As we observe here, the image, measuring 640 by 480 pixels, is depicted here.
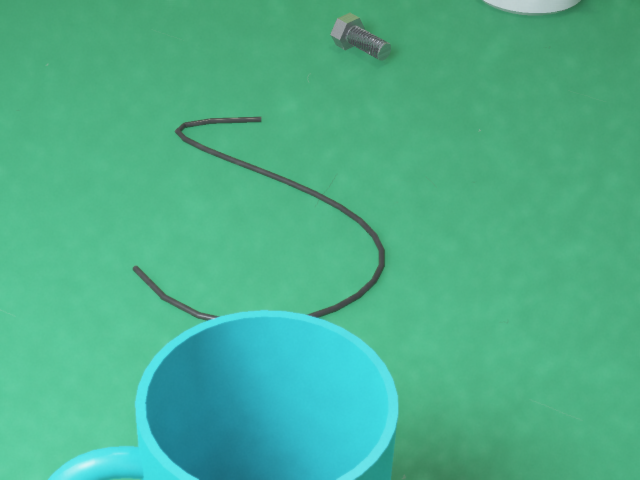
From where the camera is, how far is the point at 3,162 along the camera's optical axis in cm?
66.1

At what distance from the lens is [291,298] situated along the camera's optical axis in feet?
1.921

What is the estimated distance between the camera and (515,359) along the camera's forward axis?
1.835 ft

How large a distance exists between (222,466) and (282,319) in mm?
75

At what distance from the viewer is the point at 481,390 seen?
1.783 feet

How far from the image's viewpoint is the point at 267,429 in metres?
0.457

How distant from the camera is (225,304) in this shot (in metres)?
0.581

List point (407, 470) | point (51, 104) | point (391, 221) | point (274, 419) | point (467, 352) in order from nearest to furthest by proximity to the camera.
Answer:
point (274, 419) < point (407, 470) < point (467, 352) < point (391, 221) < point (51, 104)

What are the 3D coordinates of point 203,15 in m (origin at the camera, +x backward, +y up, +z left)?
(-0.789, 0.142, 0.074)

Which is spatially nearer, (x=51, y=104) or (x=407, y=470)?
(x=407, y=470)

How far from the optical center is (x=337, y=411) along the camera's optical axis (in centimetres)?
43.9

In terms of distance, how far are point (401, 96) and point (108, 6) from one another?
0.674 ft

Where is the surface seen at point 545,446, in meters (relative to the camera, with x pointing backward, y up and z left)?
(-0.520, -0.086, -0.094)

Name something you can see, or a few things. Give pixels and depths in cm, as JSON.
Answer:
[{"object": "bolt", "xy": [358, 37], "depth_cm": 75.0}]

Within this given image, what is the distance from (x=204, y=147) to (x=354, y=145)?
0.082 meters

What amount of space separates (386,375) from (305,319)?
0.037 meters

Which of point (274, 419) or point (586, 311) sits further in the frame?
point (586, 311)

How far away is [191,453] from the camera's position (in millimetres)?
448
